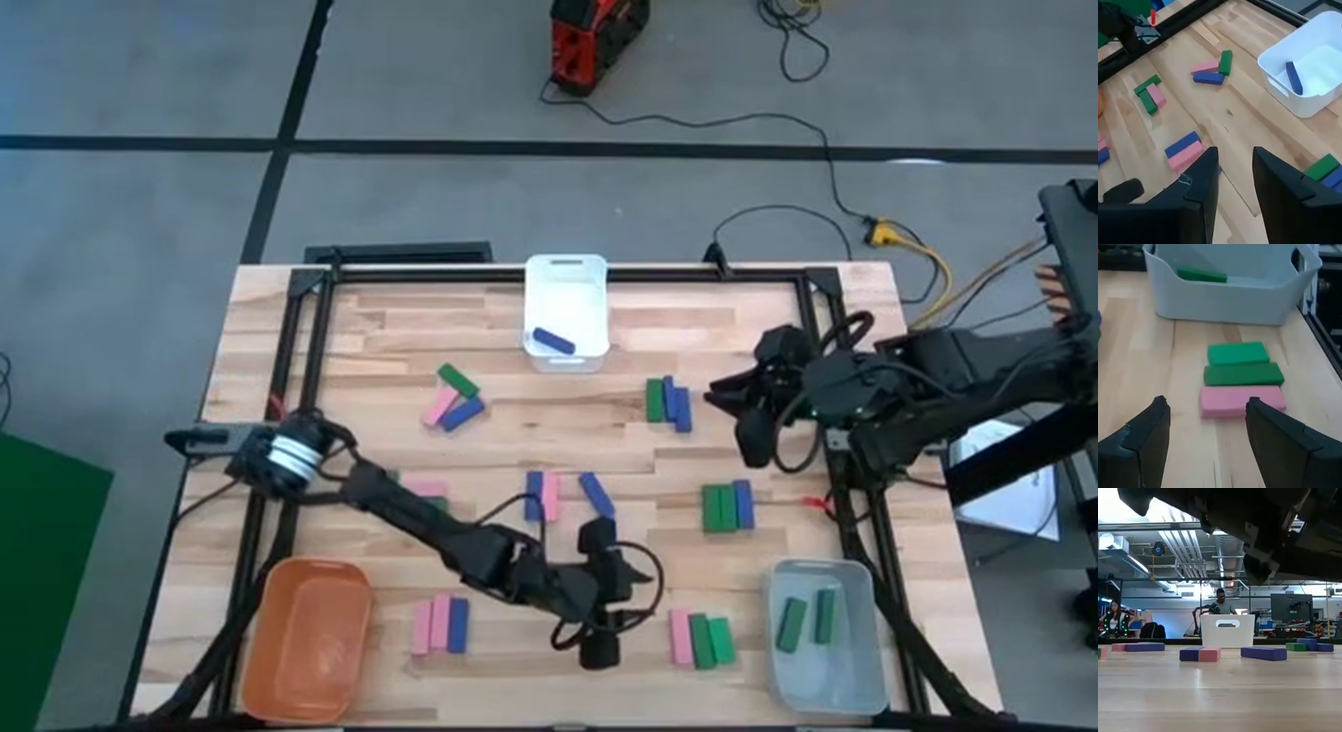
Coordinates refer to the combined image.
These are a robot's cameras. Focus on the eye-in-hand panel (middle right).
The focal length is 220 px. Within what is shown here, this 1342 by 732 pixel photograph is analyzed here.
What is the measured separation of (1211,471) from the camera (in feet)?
0.542

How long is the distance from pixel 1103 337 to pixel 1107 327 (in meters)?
0.019

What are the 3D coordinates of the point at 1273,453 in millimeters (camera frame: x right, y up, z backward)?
(18, -31, -80)

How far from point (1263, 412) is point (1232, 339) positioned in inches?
7.52

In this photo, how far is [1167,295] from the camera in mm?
251

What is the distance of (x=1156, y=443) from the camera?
2.91 inches

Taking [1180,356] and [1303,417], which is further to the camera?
[1180,356]

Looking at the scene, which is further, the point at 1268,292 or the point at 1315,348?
the point at 1315,348

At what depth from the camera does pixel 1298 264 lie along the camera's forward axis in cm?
30.9

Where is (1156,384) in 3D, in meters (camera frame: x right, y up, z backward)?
(-0.062, -0.018, -0.209)

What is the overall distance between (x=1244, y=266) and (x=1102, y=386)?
0.288 meters

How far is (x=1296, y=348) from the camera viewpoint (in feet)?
0.917

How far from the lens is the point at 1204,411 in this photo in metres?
0.188

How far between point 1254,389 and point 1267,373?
2.7 centimetres

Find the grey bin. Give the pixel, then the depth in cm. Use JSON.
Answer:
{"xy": [1234, 298], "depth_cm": 26.0}

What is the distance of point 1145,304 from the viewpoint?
295 millimetres

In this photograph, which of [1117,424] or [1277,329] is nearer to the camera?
[1117,424]

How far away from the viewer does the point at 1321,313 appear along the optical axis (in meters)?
0.466
